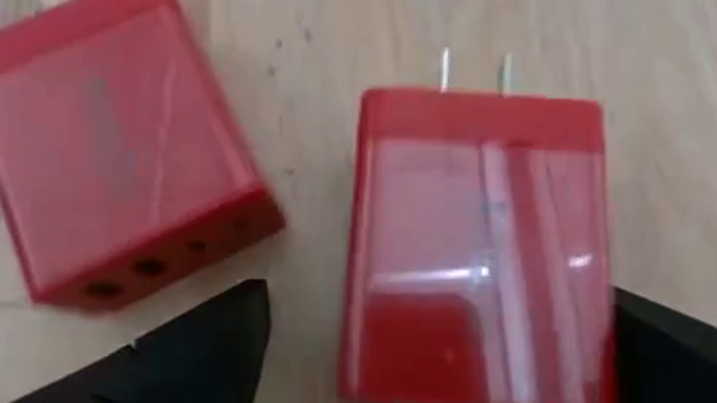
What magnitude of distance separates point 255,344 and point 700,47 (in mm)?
123

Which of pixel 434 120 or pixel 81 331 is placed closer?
pixel 434 120

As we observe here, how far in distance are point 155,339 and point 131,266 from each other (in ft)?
0.068

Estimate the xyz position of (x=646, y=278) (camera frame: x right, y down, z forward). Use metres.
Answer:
(0.060, 0.016, 0.106)

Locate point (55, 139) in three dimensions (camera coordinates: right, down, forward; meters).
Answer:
(-0.053, -0.011, 0.092)

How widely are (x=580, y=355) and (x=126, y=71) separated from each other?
9.2 centimetres

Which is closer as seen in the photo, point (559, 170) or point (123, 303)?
point (559, 170)

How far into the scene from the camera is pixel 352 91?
0.399ft

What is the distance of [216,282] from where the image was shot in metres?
0.109

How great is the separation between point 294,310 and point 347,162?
0.113ft

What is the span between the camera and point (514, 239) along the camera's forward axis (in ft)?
0.259

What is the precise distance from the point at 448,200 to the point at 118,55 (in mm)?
67

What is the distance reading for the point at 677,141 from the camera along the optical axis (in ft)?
0.380

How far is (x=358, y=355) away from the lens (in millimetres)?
76

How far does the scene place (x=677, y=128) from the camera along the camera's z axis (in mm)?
117

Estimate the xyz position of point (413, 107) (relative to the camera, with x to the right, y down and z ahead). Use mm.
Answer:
(9, -15, 85)

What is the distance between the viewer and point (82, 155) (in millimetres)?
91

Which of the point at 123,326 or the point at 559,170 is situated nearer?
the point at 559,170

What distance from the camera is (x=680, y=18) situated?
0.126m

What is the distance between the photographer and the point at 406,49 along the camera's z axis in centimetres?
12.5
